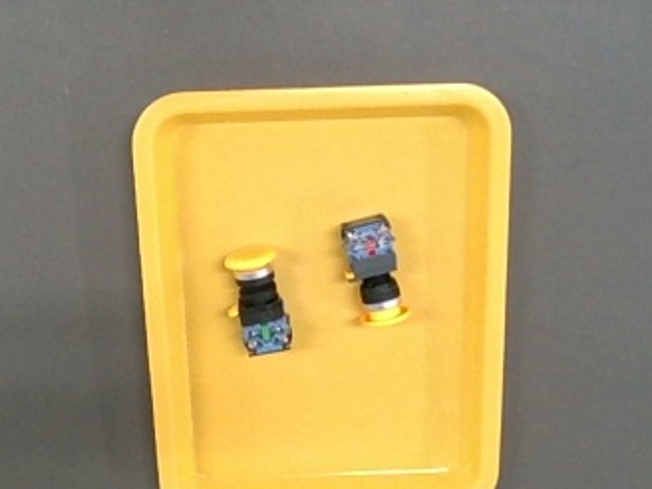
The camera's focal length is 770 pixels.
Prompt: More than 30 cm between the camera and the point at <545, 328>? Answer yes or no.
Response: yes

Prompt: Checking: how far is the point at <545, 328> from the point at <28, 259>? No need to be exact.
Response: ~41 cm

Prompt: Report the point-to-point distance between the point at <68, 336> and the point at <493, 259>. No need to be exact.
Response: ~33 cm

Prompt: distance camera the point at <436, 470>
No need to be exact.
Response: ~63 cm

